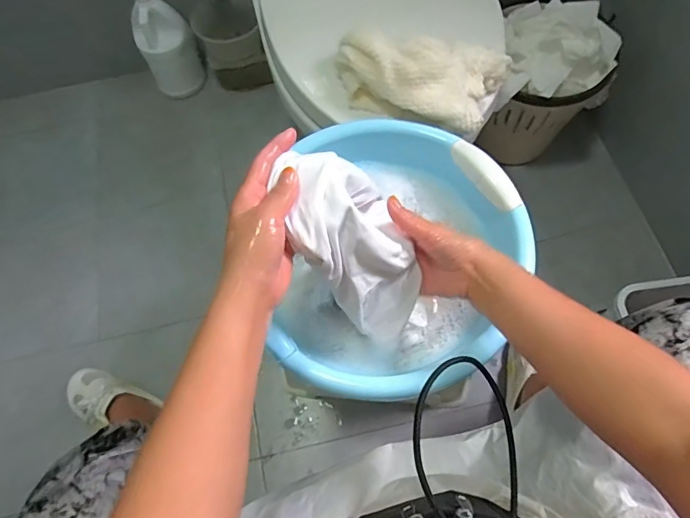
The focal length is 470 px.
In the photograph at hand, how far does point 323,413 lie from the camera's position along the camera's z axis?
0.929m

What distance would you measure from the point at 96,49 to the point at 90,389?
864 millimetres

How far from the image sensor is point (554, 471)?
1.544 ft

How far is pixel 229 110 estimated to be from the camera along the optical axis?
1194 mm

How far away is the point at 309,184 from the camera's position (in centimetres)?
39.2

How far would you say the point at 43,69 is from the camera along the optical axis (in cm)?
120.2

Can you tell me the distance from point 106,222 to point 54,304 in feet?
0.687

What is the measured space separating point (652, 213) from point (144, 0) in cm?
120.2

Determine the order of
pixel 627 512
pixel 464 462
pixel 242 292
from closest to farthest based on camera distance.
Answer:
pixel 242 292 → pixel 627 512 → pixel 464 462

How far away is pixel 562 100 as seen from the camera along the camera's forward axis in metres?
0.825

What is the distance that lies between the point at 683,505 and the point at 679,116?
2.755ft

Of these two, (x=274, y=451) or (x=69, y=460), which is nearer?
(x=69, y=460)

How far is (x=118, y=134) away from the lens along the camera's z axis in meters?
1.169

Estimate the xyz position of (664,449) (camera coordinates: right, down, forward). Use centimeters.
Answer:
(21.0, 12.5, 30.7)

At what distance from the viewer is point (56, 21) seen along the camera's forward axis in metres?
1.150

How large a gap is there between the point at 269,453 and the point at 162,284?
45.9cm

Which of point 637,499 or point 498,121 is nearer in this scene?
point 637,499

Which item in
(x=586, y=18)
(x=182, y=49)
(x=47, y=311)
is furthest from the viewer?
(x=182, y=49)

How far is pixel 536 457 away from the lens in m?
0.503

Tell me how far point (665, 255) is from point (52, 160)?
1.427 m

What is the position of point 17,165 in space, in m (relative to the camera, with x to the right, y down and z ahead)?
(-0.805, -0.229, 1.143)

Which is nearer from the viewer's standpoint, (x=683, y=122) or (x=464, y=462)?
(x=464, y=462)

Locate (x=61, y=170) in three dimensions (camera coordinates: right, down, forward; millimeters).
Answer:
(-687, -214, 1129)
